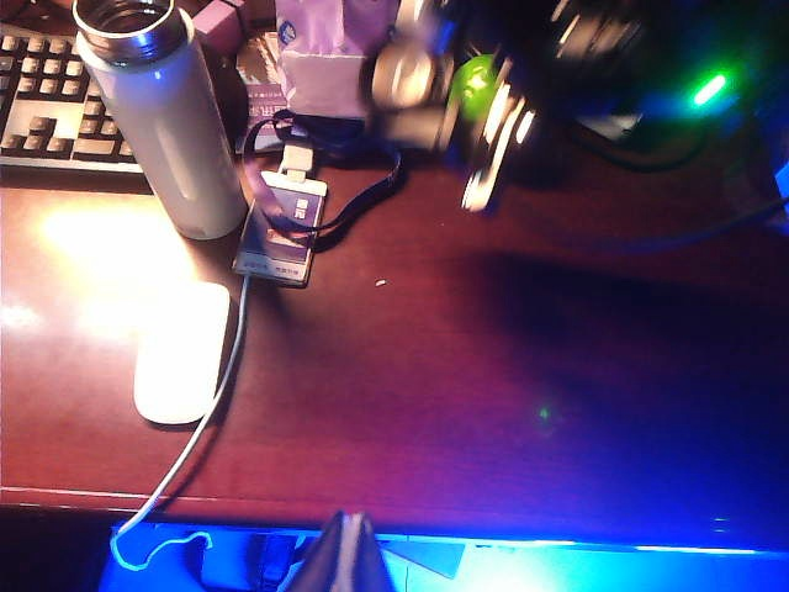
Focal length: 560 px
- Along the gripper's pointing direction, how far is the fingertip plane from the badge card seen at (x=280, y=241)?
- 14.6 in
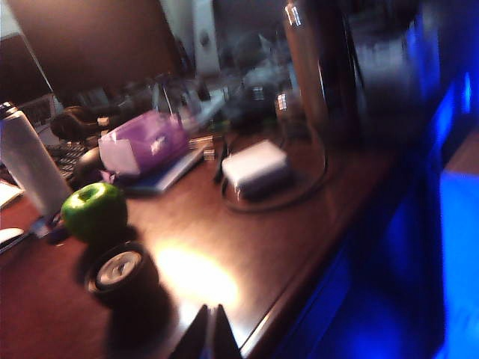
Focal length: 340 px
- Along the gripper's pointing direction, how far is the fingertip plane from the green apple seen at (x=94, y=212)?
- 10.8 in
